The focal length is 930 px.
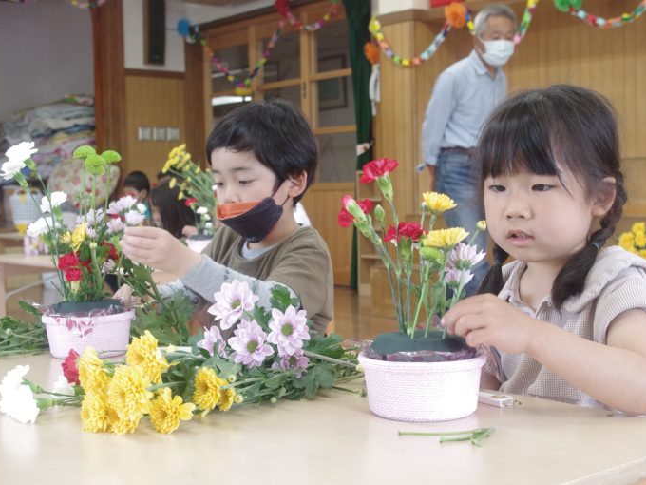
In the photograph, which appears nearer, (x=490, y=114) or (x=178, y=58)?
(x=490, y=114)

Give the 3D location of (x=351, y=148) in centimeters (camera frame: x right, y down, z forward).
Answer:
(24, -81, 804)

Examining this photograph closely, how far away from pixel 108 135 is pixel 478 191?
325 inches

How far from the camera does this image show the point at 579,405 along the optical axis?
1.16m

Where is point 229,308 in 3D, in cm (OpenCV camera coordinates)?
(-11, 8, 113)

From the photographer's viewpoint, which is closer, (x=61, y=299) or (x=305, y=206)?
(x=61, y=299)

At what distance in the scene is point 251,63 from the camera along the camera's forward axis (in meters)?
8.79

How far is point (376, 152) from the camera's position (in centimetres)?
733

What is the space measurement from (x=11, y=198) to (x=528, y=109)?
24.1 feet

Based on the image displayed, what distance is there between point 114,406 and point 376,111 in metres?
6.39

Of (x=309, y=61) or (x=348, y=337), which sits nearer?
(x=348, y=337)

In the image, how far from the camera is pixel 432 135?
4.83 meters

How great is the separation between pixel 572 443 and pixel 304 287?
85 cm

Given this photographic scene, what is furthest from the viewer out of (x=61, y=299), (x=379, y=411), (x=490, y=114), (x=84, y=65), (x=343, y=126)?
(x=84, y=65)

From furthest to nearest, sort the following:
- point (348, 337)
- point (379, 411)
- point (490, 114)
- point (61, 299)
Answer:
point (348, 337) > point (61, 299) > point (490, 114) > point (379, 411)

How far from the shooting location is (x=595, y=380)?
107 centimetres

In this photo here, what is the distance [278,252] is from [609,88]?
15.6 feet

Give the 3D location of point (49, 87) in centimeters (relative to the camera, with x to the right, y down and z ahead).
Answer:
(-330, -187, 1127)

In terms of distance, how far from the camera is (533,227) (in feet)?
4.08

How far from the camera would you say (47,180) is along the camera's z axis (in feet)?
31.9

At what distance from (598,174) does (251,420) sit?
602 millimetres

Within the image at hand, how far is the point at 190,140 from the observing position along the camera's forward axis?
9625 millimetres

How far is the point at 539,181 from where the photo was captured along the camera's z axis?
125cm
